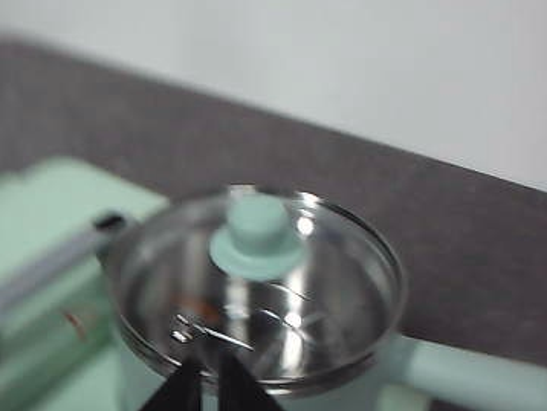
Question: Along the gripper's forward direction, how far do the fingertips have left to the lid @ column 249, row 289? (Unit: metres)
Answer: Approx. 0.21 metres.

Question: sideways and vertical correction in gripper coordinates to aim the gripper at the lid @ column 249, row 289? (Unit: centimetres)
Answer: Move 2 centimetres right and 9 centimetres down.

